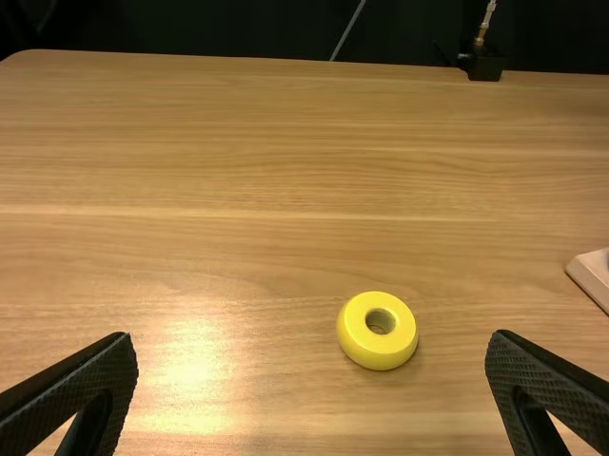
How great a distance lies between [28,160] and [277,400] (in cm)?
33.0

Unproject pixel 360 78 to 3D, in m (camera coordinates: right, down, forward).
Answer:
(0.074, -0.210, 0.526)

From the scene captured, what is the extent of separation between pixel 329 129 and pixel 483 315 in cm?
25.7

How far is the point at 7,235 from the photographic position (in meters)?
0.279

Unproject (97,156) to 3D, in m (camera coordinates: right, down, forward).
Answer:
(-0.204, -0.068, 0.359)

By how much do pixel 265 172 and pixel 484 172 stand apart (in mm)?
219

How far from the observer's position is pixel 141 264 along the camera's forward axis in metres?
0.266

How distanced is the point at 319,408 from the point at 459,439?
0.074 meters

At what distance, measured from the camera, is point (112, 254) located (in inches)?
10.67

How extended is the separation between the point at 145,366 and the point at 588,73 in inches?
31.98

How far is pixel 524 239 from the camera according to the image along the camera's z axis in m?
0.304

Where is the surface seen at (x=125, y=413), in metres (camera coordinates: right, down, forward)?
(-0.037, 0.038, 0.075)

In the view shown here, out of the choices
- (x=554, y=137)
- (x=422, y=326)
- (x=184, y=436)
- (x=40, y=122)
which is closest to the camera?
(x=184, y=436)

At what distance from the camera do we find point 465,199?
1.112 ft

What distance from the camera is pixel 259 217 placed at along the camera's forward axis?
0.308 meters

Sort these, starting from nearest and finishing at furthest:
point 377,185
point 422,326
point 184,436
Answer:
point 184,436 < point 422,326 < point 377,185

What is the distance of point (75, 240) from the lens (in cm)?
27.8

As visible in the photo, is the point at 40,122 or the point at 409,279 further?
the point at 40,122

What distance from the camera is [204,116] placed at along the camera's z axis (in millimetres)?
426

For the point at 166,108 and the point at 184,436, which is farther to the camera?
the point at 166,108

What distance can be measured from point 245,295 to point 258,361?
0.048m

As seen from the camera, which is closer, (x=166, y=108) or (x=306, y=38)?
(x=166, y=108)

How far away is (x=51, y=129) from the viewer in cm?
39.0
